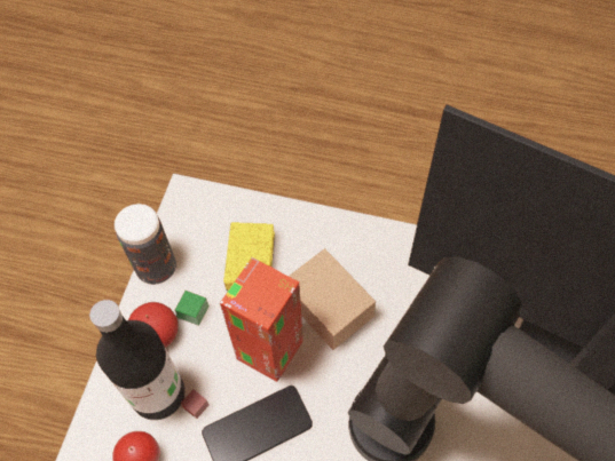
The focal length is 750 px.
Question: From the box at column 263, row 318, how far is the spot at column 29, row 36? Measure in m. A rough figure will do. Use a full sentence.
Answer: In the real scene, the box at column 263, row 318 and the spot at column 29, row 36 are separated by 2.03m, point to point.

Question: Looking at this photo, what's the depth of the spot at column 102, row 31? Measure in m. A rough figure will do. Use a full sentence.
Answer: Judging by eye, the spot at column 102, row 31 is 2.59m from the camera.

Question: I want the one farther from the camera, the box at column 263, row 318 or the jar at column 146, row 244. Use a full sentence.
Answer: Out of the box at column 263, row 318 and the jar at column 146, row 244, the one further from the camera is the jar.

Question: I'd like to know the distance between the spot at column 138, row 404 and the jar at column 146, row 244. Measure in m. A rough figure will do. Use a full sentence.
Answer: The segment joining the spot at column 138, row 404 and the jar at column 146, row 244 has a length of 0.21m.

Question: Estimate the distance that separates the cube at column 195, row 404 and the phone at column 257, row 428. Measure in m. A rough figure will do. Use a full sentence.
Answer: The Euclidean distance from the cube at column 195, row 404 to the phone at column 257, row 428 measures 0.09m.

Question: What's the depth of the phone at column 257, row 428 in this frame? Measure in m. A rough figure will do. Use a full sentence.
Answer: Relative to the camera, the phone at column 257, row 428 sits at a depth of 1.06m.

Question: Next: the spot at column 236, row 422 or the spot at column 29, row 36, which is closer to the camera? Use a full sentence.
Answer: Of the spot at column 236, row 422 and the spot at column 29, row 36, the camera is closer to the spot at column 236, row 422.

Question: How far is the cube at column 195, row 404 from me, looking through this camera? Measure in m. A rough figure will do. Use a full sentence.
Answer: Judging by eye, the cube at column 195, row 404 is 1.06m from the camera.

